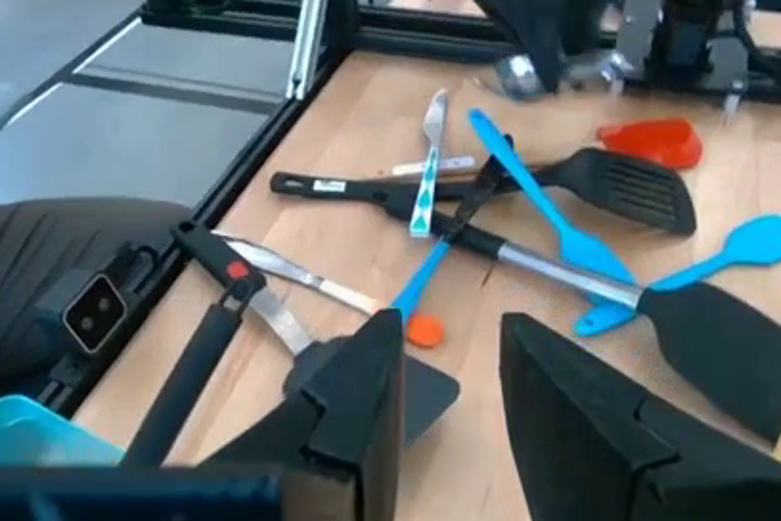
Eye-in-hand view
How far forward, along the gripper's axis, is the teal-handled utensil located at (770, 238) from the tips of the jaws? Around 338 mm
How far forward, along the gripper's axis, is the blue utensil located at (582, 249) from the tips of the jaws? Around 332 mm
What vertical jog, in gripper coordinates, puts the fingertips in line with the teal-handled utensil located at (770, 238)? Down: 111 mm
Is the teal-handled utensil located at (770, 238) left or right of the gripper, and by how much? Right: 268 mm
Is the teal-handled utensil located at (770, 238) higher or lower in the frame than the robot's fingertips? Higher
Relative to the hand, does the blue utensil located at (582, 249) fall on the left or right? Right
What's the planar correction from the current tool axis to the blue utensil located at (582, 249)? Right: 125 mm; down: 118 mm
